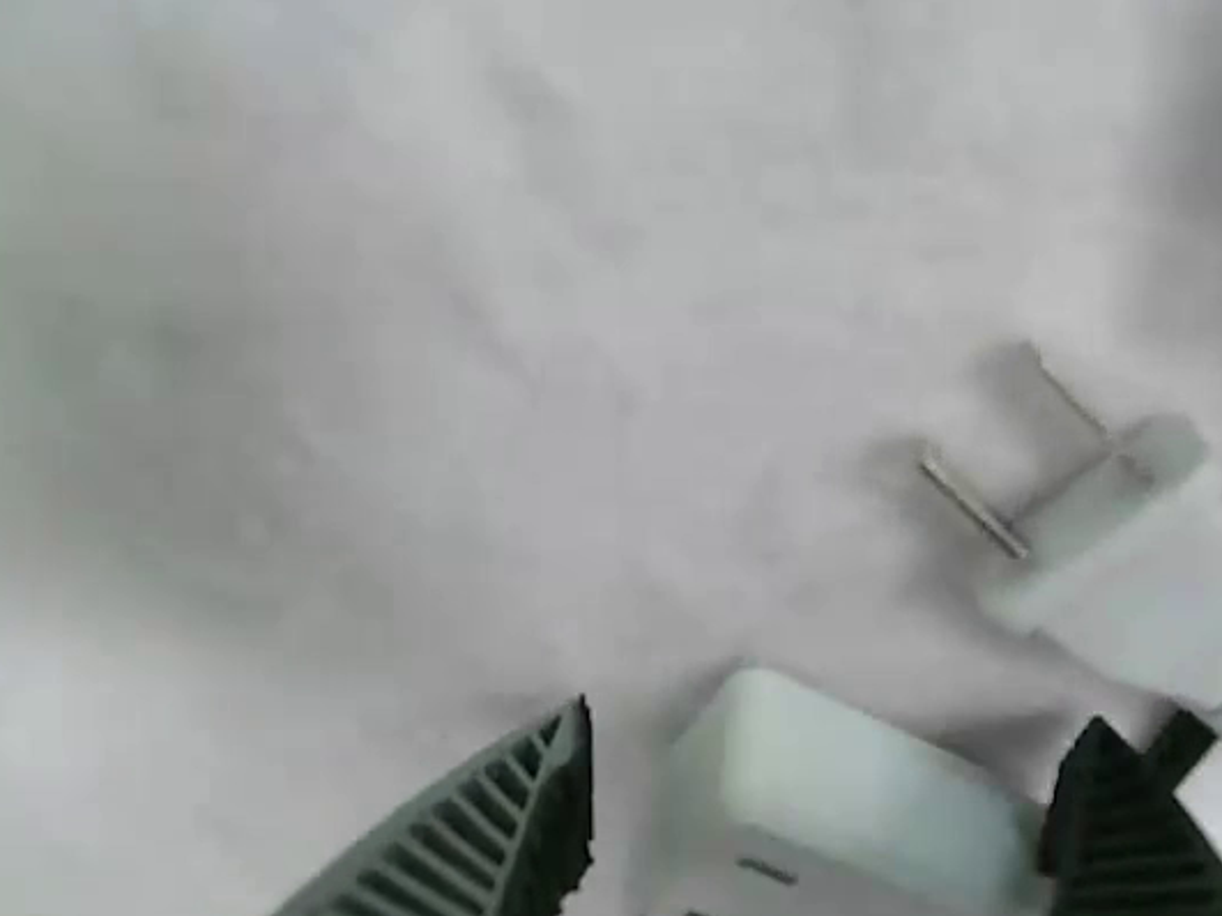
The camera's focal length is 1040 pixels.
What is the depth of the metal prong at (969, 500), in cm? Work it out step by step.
Physical span ≈ 1.5 cm
Endpoints: (922, 453), (1026, 557)
Span in the image = √((1026 - 922)² + (557 - 453)²) = 147 px
Depth = focal length × physical span / span in the image = 1040 × 1.5 / 147 = 10.6 cm
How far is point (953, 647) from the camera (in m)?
0.114
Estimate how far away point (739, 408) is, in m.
0.098
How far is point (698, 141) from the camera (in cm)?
8.3
